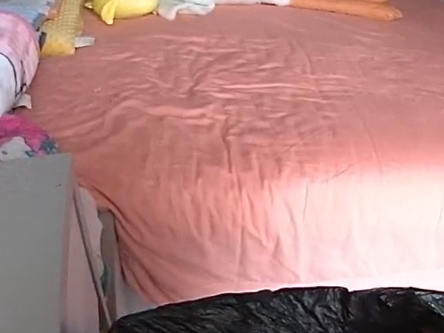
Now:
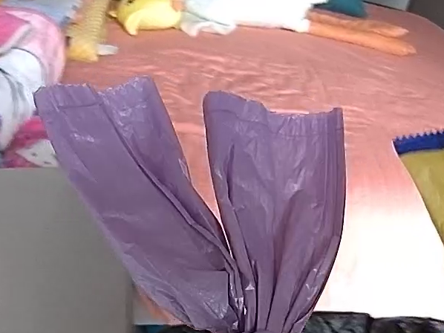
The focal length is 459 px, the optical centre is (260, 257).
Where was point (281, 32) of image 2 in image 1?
[262, 7]
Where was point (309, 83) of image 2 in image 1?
[292, 55]
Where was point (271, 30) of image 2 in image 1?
[251, 6]
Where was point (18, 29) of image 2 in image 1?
out of view
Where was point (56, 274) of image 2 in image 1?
out of view
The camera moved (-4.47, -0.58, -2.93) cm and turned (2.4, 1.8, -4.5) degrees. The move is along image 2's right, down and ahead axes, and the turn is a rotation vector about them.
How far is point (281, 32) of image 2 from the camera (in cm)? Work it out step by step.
Match in image 1: (262, 7)
Lens distortion: too large to triangulate
Depth: about 140.8 cm
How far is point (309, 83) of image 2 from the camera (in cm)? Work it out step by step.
Match in image 1: (292, 55)
Lens distortion: too large to triangulate
Depth: about 117.6 cm
